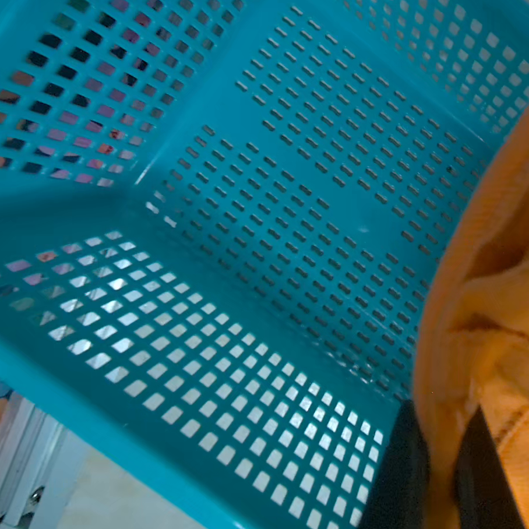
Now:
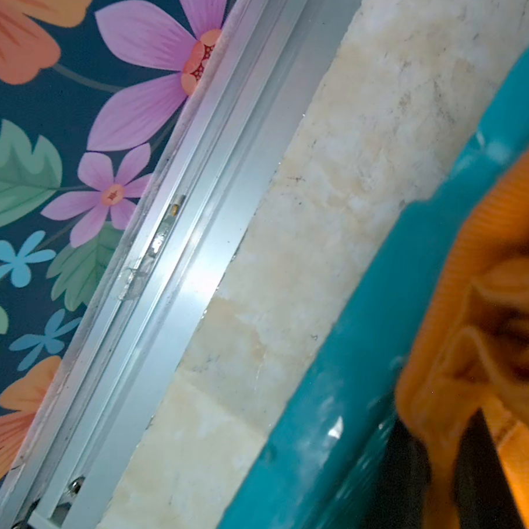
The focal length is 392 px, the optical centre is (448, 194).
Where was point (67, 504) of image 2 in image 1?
[30, 513]
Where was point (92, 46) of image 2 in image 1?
hidden
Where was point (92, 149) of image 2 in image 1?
hidden
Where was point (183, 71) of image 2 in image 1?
hidden
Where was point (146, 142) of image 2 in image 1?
hidden
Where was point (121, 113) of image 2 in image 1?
hidden
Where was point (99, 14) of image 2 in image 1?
hidden
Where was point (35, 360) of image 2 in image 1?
out of view
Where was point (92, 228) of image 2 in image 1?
hidden
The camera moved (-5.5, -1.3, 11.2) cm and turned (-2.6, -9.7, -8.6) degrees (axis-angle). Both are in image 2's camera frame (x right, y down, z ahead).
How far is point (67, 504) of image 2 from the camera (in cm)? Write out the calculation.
Same point in image 1: (30, 513)
Lens distortion: small, but non-square pixels can throw off triangulation
Depth ≈ 23.6 cm
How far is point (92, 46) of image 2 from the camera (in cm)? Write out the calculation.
Same point in image 1: hidden, so can't triangulate
Depth ≈ 17.9 cm
